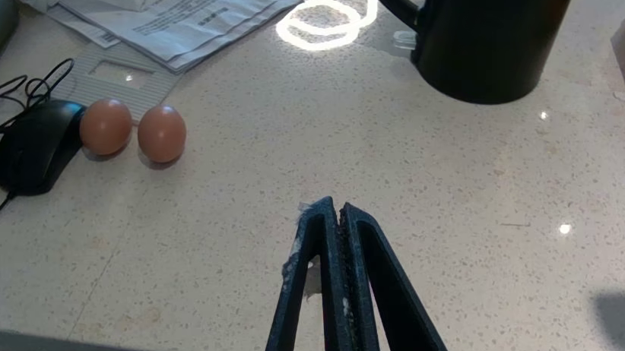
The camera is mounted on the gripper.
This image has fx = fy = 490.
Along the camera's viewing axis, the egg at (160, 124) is 44.9 centimetres out.
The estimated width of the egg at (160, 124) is 4.3 centimetres.
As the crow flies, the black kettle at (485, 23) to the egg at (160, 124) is 31.3 centimetres.
